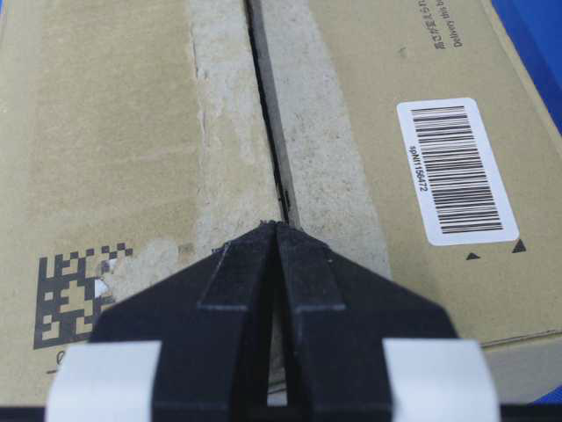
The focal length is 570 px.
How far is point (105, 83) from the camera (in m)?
0.212
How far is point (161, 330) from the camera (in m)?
0.091
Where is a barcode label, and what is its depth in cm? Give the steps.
Location: (452, 168)
Opposite edges: (414, 182), (496, 162)
Size in pixels = √((496 - 414)² + (182 - 162)²) = 84 px
Real size ≈ 2.7 cm
Distance = focal length · real size / size in pixels = 570 · 2.7 / 84 = 18.3 cm
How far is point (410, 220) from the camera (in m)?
0.174
